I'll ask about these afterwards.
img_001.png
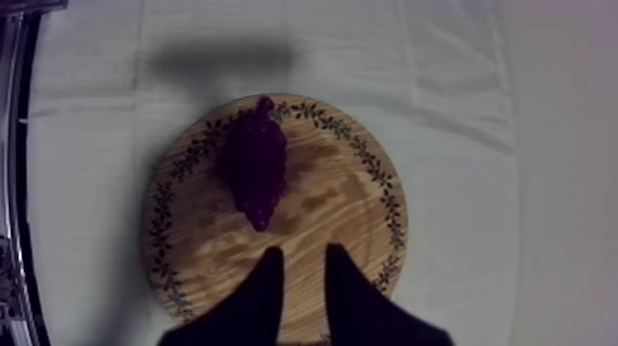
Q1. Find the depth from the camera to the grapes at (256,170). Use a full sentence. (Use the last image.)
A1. By my estimate, the grapes at (256,170) are 32.8 centimeters from the camera.

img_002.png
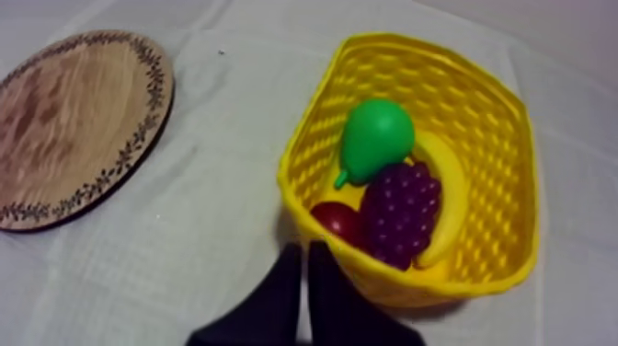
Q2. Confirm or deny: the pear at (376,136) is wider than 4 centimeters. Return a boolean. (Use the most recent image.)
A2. True

